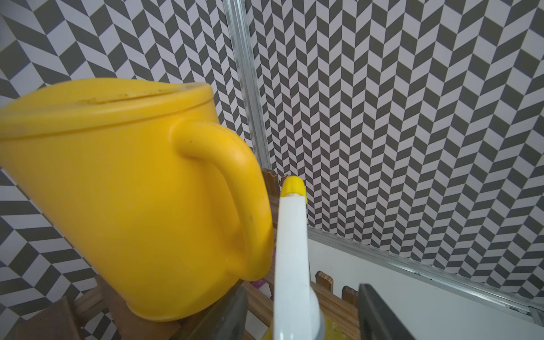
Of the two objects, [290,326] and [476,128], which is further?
[476,128]

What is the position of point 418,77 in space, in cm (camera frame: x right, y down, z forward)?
(23.0, -15.7, 31.9)

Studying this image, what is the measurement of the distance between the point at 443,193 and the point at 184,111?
1.557 feet

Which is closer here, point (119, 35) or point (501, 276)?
point (119, 35)

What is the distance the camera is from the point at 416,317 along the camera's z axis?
345mm

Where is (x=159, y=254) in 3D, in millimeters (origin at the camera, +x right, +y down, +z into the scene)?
(-63, 38, 98)

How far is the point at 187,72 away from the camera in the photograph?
371 millimetres

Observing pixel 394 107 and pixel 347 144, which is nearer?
pixel 394 107

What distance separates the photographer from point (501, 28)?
252 mm

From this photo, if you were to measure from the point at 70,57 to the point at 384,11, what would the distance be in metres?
0.45

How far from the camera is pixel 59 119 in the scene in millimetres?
64

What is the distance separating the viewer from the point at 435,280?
0.42 meters

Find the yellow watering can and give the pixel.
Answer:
(118, 191)

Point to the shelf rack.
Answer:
(332, 300)

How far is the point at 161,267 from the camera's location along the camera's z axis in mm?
102

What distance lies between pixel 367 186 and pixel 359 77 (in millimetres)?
229

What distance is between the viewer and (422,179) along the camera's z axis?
1.279 feet

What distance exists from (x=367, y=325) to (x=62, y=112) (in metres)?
0.13

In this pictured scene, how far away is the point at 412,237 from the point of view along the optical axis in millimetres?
457
